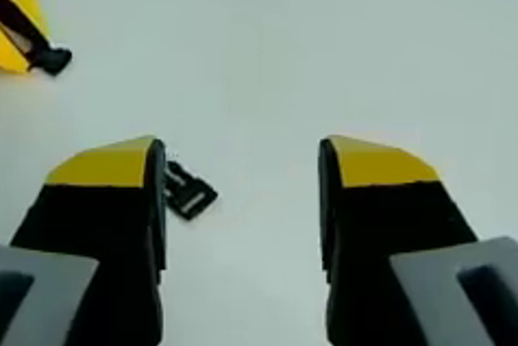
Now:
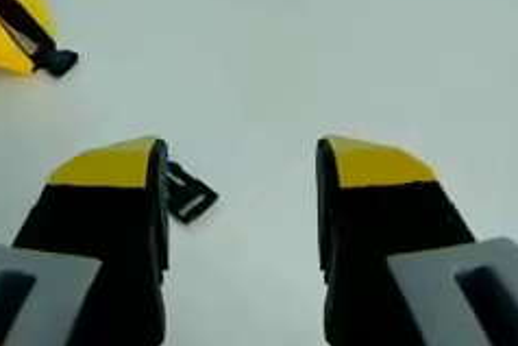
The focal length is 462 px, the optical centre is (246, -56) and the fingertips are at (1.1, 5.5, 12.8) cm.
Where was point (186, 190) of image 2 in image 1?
[186, 189]
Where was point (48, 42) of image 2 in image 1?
[42, 41]
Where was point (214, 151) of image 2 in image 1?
[210, 150]
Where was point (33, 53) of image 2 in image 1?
[28, 51]
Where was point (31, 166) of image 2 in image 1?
[28, 165]
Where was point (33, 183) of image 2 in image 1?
[31, 183]
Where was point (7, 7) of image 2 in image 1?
[1, 7]
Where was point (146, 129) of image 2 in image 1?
[143, 130]
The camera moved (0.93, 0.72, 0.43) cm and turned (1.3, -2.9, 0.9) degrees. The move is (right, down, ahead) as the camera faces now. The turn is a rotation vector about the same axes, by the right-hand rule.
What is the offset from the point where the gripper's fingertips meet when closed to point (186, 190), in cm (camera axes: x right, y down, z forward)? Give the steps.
Same point in image 1: (186, 189)
Lens distortion: noticeable, but triangulation still works here
With the camera's turn undone = (186, 189) rotated by (-1.3, 2.9, -0.9) degrees = (213, 202)
Disparity in x = 213 - 186 = 27 px
Pixels from centre = 213 - 246 = -33 px
Depth = (focal length · move right - pixels from centre · move ahead) / disparity = (462 · 0.93 - (-33) · 0.43) / 27 = (429.66 - (-14.19)) / 27 = 443.85 / 27 = 16.4 cm
Right of the camera ≈ -2.4 cm
Down from the camera ≈ 9.8 cm
From the fingertips = (right, down, depth) - fingertips = (-2.4, 9.8, 16.4) - (1.1, 5.5, 12.8) = (-3.5, 4.3, 3.6) cm
Would the fingertips close on that exact spot? no
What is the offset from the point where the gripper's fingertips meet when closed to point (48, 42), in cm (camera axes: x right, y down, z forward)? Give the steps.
Same point in image 1: (42, 41)
Lens distortion: too large to triangulate
Depth by eye ≈ 26.0 cm
Right of the camera ≈ -12.1 cm
Down from the camera ≈ 6.0 cm
From the fingertips = (right, down, depth) - fingertips = (-12.1, 6.0, 26.0) - (1.1, 5.5, 12.8) = (-13.2, 0.5, 13.2) cm
Would the fingertips close on that exact spot? no
